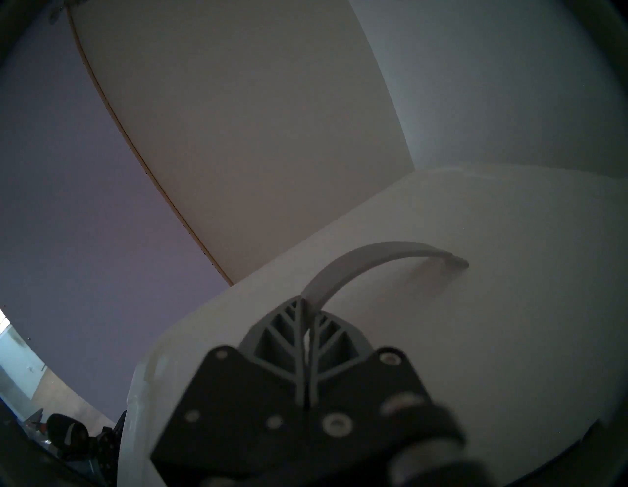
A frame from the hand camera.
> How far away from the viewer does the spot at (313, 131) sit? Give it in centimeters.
46
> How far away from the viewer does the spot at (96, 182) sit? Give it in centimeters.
35
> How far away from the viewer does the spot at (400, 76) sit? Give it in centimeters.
45
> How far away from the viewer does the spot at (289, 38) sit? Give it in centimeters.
40
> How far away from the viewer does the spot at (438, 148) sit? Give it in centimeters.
48
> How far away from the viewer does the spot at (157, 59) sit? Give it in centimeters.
34
